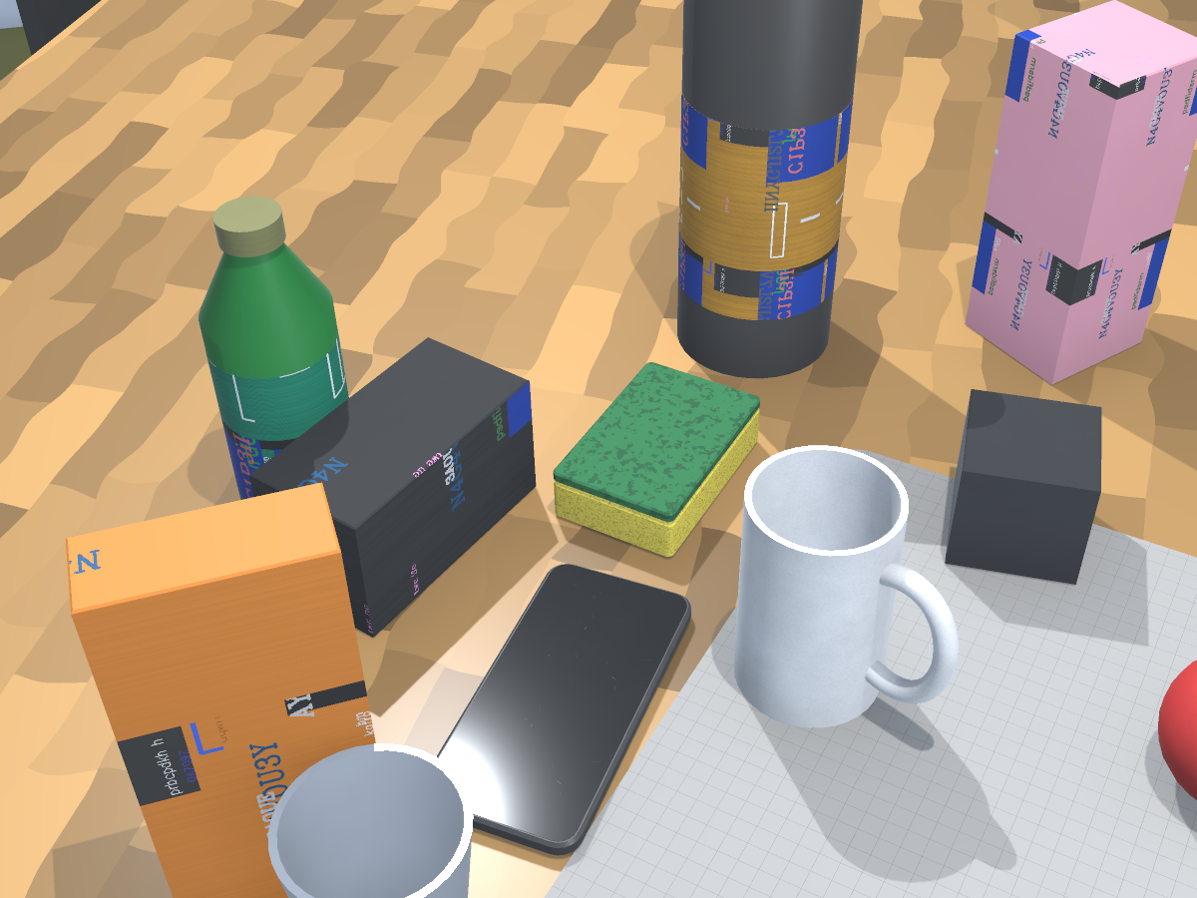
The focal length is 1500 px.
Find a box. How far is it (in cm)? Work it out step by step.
Location: (1083, 187)
Edges: (990, 176), (1176, 208)
Apparent span = √((1176 − 990)² + (208 − 176)²) = 189 px
Actual span ≈ 9.8 cm
Distance = focal length × actual span ÷ apparent span = 1500 × 9.8 ÷ 189 = 77.8 cm
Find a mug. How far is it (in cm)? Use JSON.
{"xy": [828, 597], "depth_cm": 59.9}
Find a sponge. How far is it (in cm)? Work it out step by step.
Location: (656, 458)
Edges: (601, 415), (715, 498)
Apparent span = √((715 − 601)² + (498 − 415)²) = 141 px
Actual span ≈ 7.2 cm
Distance = focal length × actual span ÷ apparent span = 1500 × 7.2 ÷ 141 = 76.6 cm
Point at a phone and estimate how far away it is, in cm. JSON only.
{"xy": [564, 704], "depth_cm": 65.4}
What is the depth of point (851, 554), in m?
0.58
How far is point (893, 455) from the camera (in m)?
0.79
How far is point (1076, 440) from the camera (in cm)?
70.0
